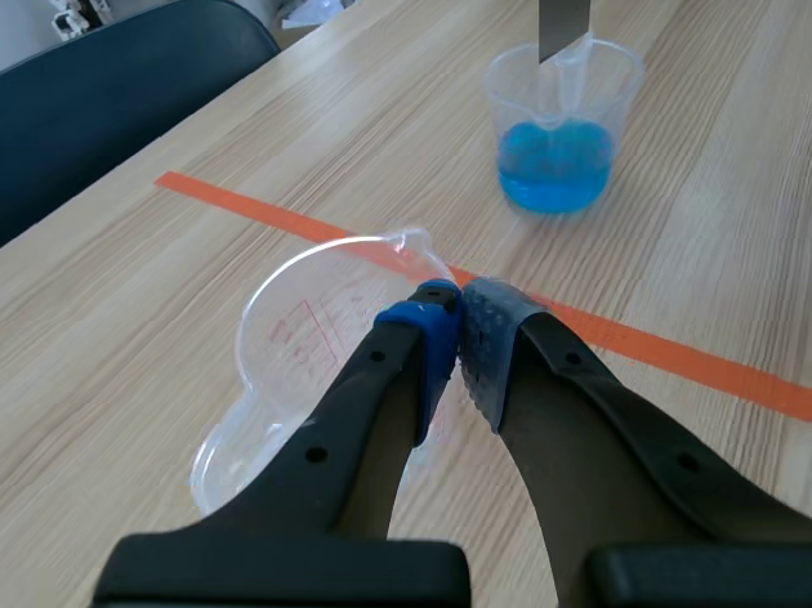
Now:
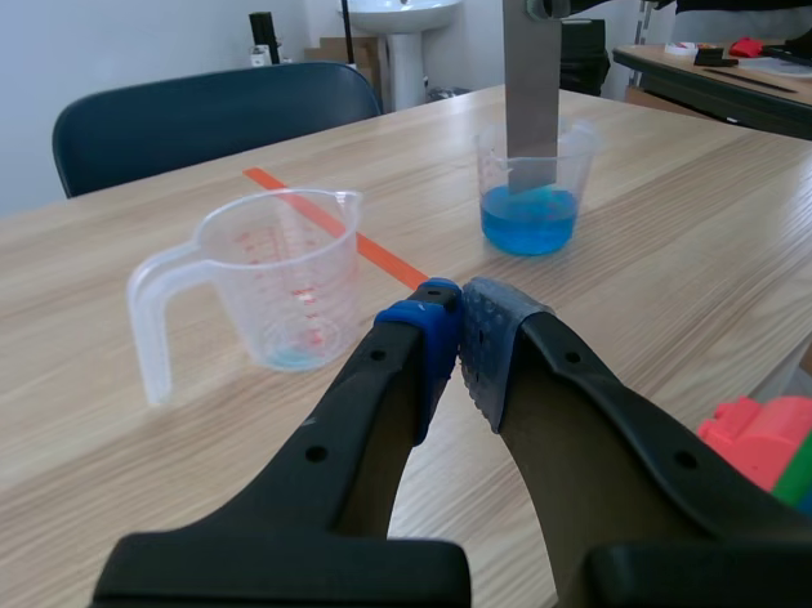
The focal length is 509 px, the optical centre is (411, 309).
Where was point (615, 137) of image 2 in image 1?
hidden
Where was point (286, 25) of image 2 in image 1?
out of view
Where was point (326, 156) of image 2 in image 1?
[250, 130]
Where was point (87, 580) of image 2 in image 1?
out of view
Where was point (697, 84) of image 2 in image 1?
out of view
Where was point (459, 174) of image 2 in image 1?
[425, 115]
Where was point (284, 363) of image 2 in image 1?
hidden
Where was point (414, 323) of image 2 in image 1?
on the gripper
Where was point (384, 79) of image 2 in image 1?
out of view
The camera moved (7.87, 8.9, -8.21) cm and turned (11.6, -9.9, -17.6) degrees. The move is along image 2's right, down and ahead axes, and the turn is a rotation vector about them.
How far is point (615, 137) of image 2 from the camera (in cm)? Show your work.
Same point in image 1: hidden, so can't triangulate
Depth ~ 63.8 cm
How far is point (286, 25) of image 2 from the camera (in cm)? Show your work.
Same point in image 1: out of view, so can't triangulate
Depth ~ 246.1 cm
